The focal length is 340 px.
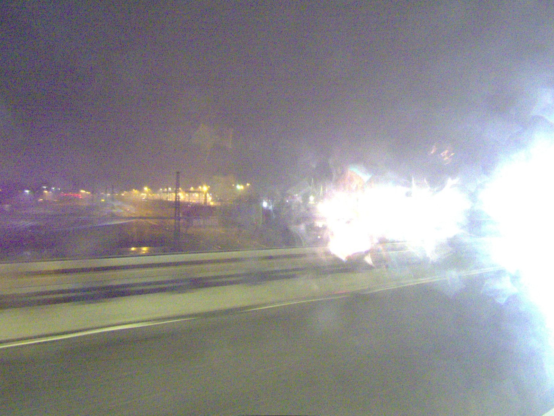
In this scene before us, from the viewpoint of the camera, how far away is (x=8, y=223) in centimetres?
664

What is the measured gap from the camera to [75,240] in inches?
284

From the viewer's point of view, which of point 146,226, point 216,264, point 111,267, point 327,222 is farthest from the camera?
point 327,222

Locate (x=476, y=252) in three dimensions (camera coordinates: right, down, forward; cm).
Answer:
(629, 135, 1068)

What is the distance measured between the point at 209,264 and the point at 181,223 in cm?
308

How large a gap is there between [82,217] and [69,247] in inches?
25.5

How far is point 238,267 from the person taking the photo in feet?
19.3

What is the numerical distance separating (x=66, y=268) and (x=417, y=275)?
6.83 meters

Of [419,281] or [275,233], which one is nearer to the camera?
[419,281]

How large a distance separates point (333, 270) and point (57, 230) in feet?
19.3

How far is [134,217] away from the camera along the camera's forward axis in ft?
25.6

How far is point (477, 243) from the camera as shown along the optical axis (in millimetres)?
10147

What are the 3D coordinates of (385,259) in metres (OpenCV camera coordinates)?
(2.88, 1.31, 9.02)

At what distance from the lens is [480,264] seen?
9.27 m

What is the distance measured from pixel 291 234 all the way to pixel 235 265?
434 centimetres

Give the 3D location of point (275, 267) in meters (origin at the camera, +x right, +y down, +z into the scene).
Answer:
(-0.03, 1.25, 7.48)

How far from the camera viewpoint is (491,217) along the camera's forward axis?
17661 mm

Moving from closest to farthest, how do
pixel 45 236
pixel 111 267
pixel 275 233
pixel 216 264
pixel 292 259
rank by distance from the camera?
1. pixel 111 267
2. pixel 216 264
3. pixel 292 259
4. pixel 45 236
5. pixel 275 233

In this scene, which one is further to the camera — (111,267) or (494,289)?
(494,289)

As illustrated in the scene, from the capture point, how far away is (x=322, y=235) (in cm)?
1073

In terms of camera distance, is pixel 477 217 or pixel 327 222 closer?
pixel 327 222

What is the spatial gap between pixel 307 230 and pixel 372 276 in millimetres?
3442

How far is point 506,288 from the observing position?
22.5ft
